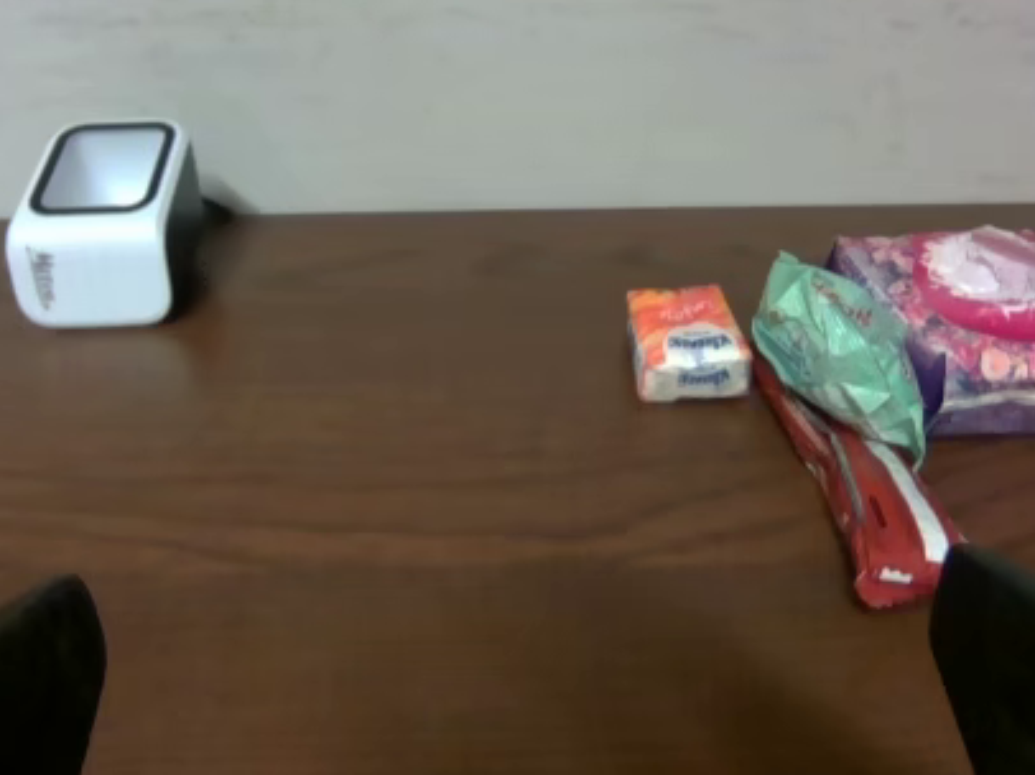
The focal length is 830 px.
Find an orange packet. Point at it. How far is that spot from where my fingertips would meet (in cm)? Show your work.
Where the fingertips would meet: at (495, 639), depth ≈ 9.5 cm
Orange packet: at (684, 345), depth ≈ 39.8 cm
Ahead = object depth - fingertip depth = 39.8 - 9.5 = 30.3 cm
Right of the fingertips ≈ 9.0 cm
Down from the fingertips ≈ -3.0 cm
Straight-line distance = sqrt(ahead^2 + right^2 + down^2) = sqrt(30.3^2 + 9.0^2 + (-3.0)^2) = 31.8 cm
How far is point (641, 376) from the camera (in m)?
0.407
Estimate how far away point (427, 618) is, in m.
0.303
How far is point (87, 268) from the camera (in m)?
0.454
